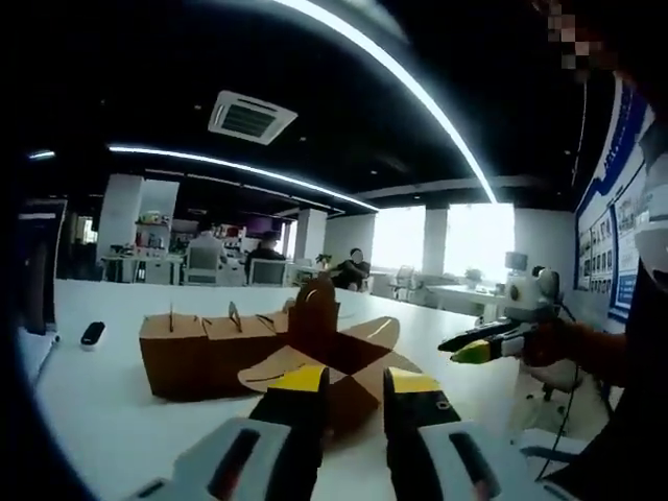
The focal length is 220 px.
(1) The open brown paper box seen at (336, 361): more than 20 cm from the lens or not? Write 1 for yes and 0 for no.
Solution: 1
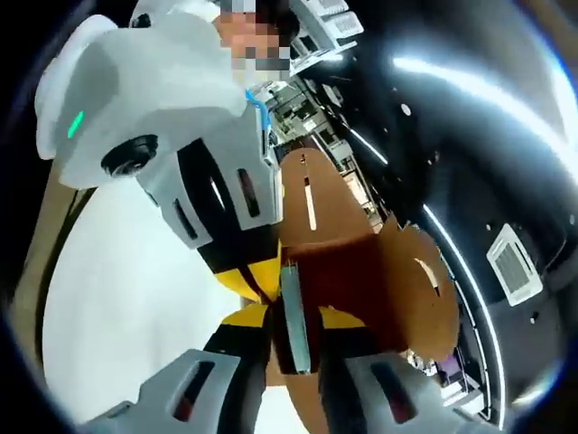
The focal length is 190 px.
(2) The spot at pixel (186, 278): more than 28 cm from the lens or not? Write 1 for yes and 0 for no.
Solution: 0
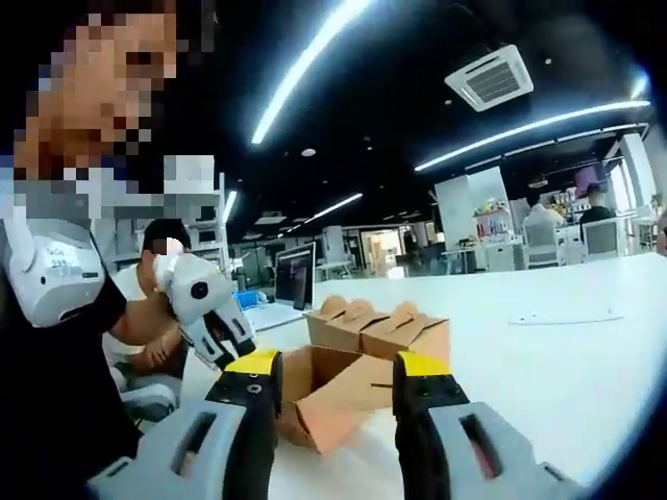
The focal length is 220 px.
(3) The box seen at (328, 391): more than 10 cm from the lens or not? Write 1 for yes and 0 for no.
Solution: 1
